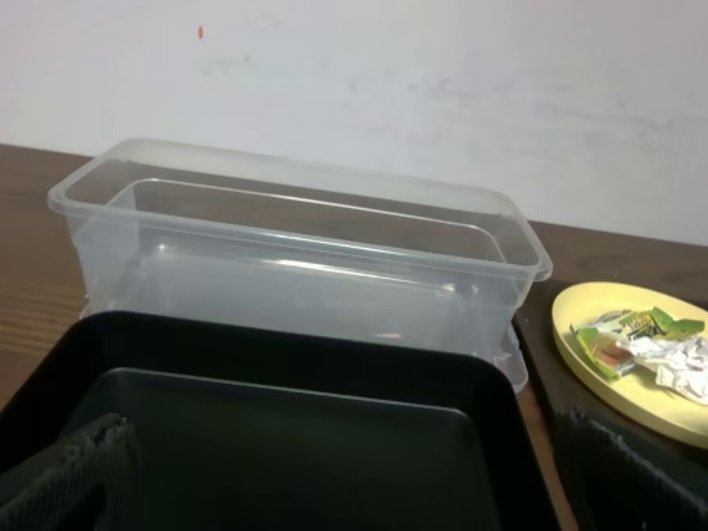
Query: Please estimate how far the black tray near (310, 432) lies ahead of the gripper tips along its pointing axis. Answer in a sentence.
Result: The remaining forward travel before the fingers are even with the black tray near (310, 432) is 0.148 m.
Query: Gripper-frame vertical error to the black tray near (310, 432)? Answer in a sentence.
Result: For the arm to point straight at the black tray near (310, 432), its up/down shift in the gripper's own frame is 0.148 m down.
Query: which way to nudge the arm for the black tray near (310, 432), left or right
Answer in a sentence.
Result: In the photo, the black tray near (310, 432) is found to the left of the gripper.
